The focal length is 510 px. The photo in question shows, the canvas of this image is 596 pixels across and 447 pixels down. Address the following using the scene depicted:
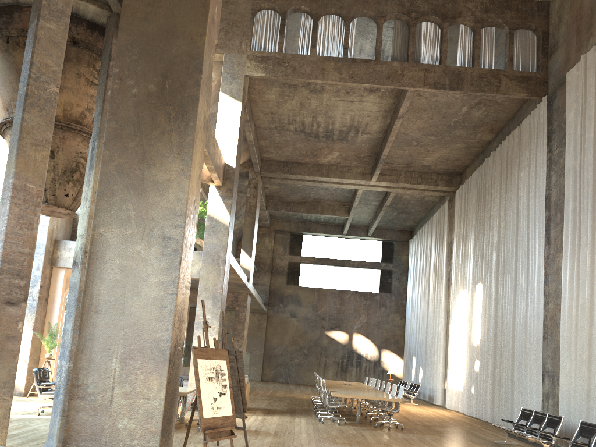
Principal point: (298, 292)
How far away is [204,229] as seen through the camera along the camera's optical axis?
1433 cm

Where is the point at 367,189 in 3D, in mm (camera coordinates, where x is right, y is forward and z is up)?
(2954, 21725, 4384)

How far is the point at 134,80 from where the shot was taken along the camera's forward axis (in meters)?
6.22

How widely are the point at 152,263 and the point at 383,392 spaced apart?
30.9 ft

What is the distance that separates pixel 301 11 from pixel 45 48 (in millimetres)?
10250

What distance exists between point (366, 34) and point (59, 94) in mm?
14284

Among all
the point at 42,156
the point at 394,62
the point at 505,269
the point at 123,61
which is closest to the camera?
the point at 42,156

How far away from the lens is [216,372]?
6.08 metres

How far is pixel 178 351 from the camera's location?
6.17m

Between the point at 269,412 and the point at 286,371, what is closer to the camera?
the point at 269,412

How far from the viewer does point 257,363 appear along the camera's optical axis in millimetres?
28885

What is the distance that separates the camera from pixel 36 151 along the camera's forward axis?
5.44m

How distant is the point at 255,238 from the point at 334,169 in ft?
14.0

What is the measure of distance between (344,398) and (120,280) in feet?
38.5

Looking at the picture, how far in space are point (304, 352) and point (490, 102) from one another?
1773 cm

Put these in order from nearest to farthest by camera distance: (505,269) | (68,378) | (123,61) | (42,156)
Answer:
(42,156), (123,61), (68,378), (505,269)

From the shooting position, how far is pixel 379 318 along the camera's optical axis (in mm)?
29499

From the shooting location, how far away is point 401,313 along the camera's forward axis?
29.5 m

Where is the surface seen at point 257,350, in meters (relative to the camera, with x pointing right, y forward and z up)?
(-2.29, 28.98, -3.25)

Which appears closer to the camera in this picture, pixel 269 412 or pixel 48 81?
pixel 48 81

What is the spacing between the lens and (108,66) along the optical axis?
292 inches

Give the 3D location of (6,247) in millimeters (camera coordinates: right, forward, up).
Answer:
(-2970, 5215, 465)

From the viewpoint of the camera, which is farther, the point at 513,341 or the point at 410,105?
the point at 410,105
